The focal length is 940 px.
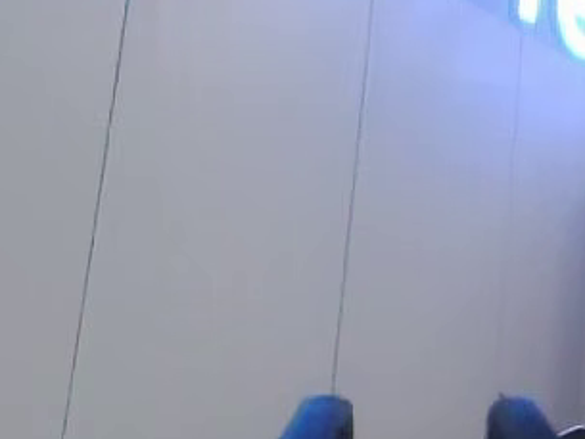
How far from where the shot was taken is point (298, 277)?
4.528ft

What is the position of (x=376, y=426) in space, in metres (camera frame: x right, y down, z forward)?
(0.130, 0.320, 1.452)

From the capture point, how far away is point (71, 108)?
117.8 cm

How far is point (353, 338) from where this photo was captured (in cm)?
144.1

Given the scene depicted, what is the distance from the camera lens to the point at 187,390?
1242mm

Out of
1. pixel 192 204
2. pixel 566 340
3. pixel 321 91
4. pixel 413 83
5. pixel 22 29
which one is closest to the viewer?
pixel 22 29

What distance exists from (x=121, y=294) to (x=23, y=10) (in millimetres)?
353

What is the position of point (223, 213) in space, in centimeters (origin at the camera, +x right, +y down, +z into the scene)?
(-9.3, -0.8, 130.7)

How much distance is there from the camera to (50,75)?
1.164 m

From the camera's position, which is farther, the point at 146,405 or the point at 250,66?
the point at 250,66

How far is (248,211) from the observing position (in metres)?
1.333

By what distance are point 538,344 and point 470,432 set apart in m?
0.253

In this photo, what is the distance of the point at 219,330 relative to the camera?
1.284 meters

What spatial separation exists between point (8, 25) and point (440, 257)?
783 mm

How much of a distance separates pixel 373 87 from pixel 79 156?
530 millimetres

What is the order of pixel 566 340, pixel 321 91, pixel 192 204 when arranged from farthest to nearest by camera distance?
pixel 566 340, pixel 321 91, pixel 192 204

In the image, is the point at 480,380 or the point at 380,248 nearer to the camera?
the point at 380,248

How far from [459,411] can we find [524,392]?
0.194m

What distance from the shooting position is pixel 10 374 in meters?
1.100

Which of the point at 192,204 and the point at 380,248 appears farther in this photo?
the point at 380,248

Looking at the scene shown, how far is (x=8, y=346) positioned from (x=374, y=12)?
78.7 centimetres

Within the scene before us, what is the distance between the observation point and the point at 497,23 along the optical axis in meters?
1.748

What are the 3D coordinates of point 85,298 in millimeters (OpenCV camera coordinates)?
(-245, 94, 1167)
